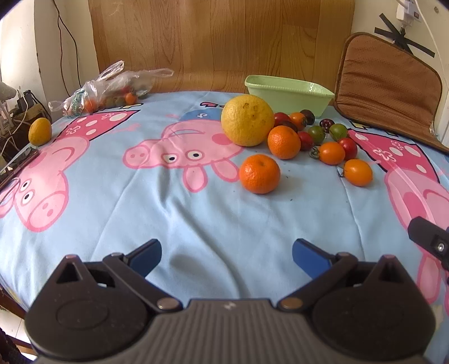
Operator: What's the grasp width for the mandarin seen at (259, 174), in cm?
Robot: Probably around 3.9 centimetres.
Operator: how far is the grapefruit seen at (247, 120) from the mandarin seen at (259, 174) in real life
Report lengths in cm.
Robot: They're about 8.1 centimetres apart.
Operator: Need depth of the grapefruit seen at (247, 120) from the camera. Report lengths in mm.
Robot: About 228 millimetres.
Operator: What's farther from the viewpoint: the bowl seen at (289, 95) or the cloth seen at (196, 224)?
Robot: The bowl is deeper.
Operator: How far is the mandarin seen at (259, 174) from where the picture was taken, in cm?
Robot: That's 18.2 centimetres.
